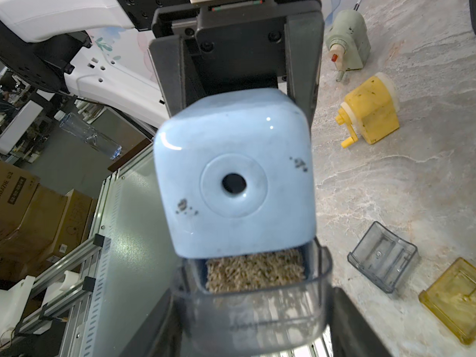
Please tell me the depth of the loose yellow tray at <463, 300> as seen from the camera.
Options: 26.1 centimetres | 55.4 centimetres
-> 26.1 centimetres
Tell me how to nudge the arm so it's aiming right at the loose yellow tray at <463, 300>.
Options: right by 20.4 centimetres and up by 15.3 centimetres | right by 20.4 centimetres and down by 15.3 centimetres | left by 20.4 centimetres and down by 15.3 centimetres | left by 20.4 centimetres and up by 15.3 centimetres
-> right by 20.4 centimetres and down by 15.3 centimetres
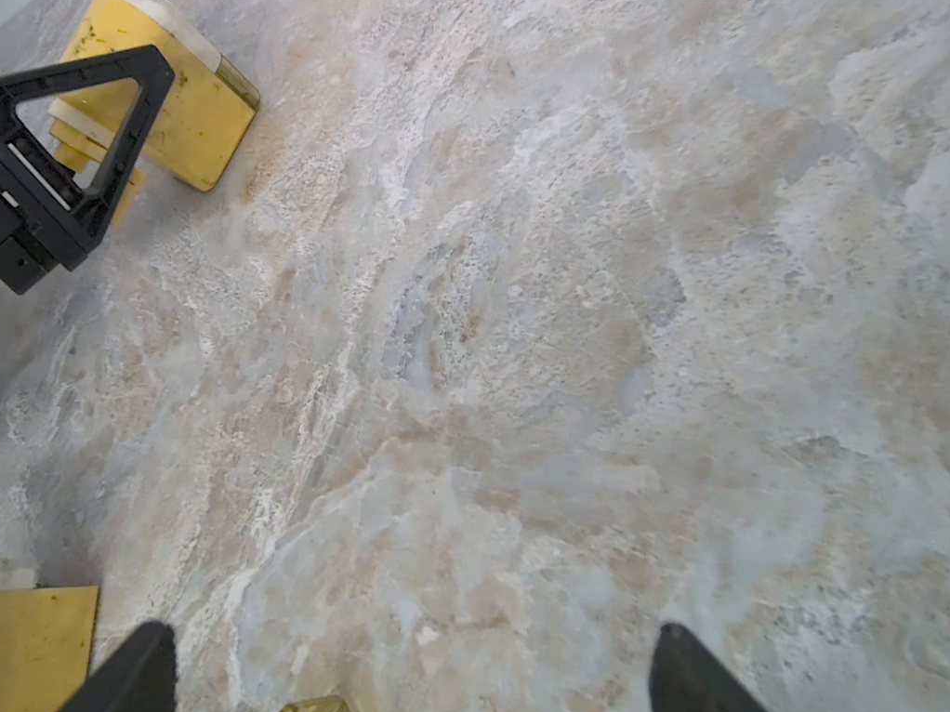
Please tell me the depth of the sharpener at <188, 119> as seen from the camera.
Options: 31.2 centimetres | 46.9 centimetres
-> 31.2 centimetres
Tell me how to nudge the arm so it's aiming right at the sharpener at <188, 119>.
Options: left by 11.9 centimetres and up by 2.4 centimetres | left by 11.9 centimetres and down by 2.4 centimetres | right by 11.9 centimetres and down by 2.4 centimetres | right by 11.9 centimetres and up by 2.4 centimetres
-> left by 11.9 centimetres and up by 2.4 centimetres
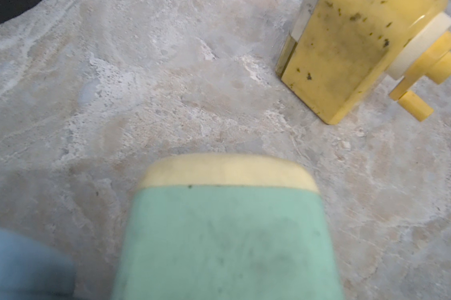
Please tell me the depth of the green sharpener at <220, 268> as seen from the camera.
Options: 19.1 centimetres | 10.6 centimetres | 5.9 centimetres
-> 5.9 centimetres
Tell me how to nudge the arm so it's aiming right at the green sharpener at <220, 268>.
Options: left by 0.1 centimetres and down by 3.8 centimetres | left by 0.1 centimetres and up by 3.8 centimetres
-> left by 0.1 centimetres and up by 3.8 centimetres
